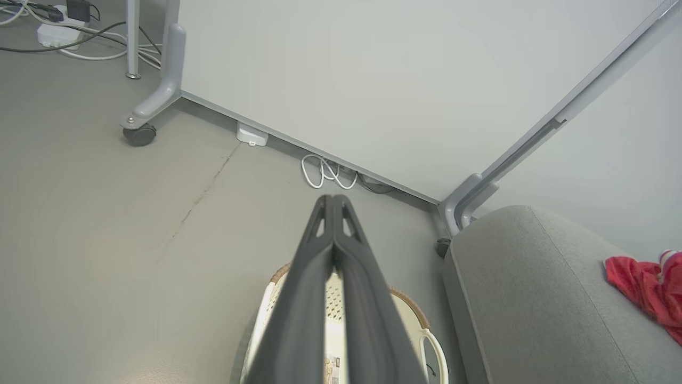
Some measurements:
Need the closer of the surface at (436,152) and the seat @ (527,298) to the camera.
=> The seat @ (527,298)
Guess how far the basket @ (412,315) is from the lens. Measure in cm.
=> 46.3 cm
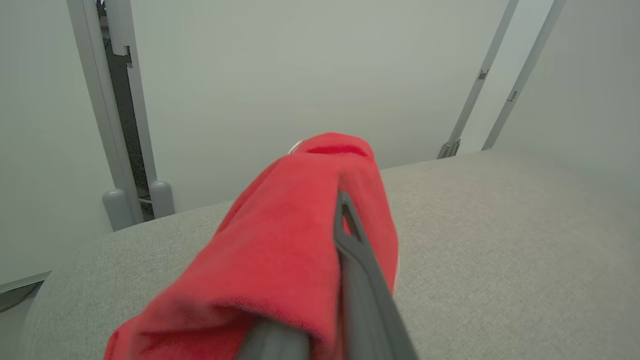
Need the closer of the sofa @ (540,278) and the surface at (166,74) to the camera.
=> The sofa @ (540,278)
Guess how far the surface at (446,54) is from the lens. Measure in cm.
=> 84.2 cm
